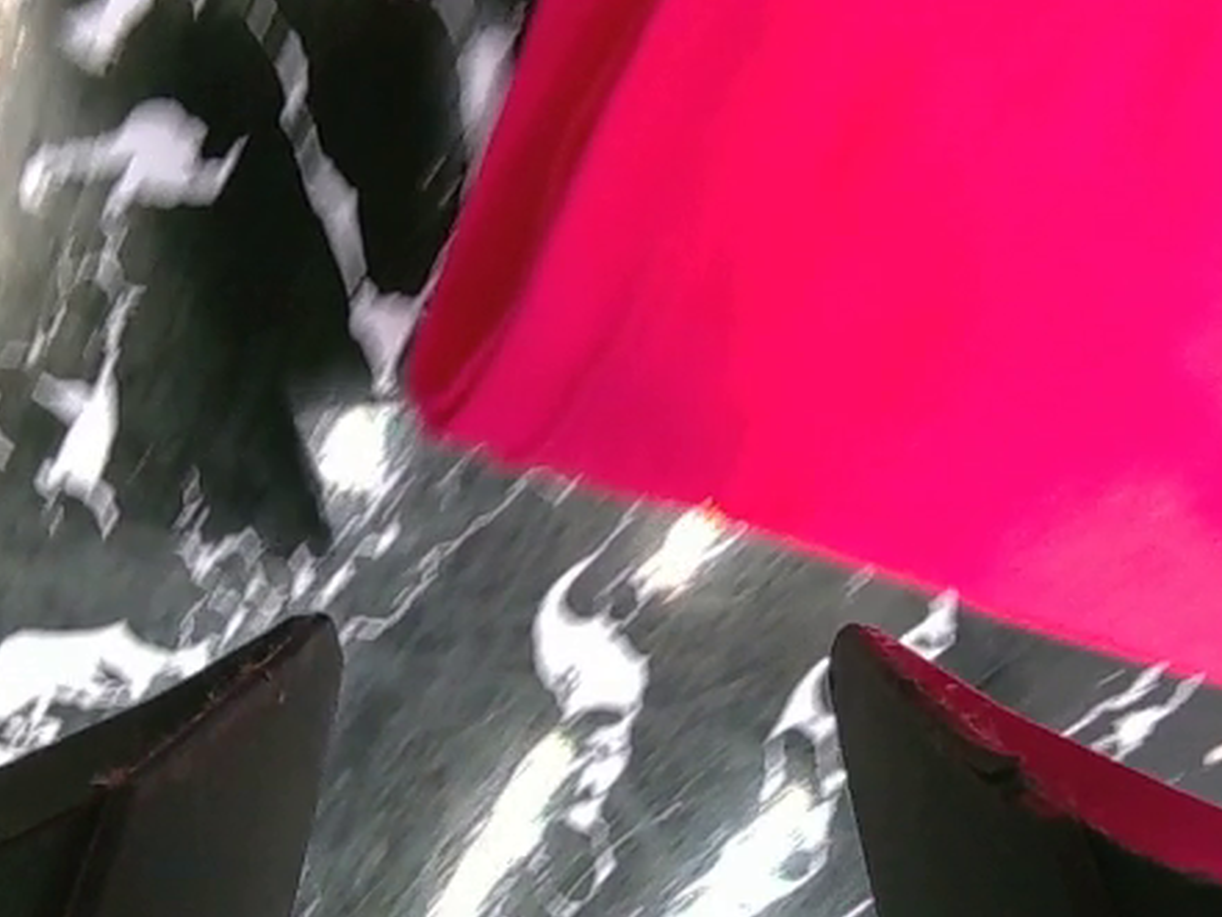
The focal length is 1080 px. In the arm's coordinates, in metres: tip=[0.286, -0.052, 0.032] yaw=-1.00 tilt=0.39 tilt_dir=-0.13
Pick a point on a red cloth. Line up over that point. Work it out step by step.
Red cloth: pixel (1037, 225)
Going straight down, the gripper lands at: (547, 556)
Error right in the image ≈ 0.069 m
Error up in the image ≈ 0.050 m
Image right, in the arm's axes = (cos(yaw), sin(yaw)) = (cos(-1.00), sin(-1.00)) = (0.540, -0.841)
Image up, in the arm's axes = (-sin(yaw), cos(yaw)) = (0.841, 0.540)
Move = error right × image right + error up × image up = 0.069 × (0.540, -0.841) + 0.050 × (0.841, 0.540) = (0.079, -0.031) m
New position = tip + move = (0.286, -0.052) + (0.079, -0.031) = (0.365, -0.083) m
Length of the move = √(0.079² + (-0.031)²) = 0.085 m
Lined up already (within 0.02 m)? 0.085 ≥ 0.02, so no
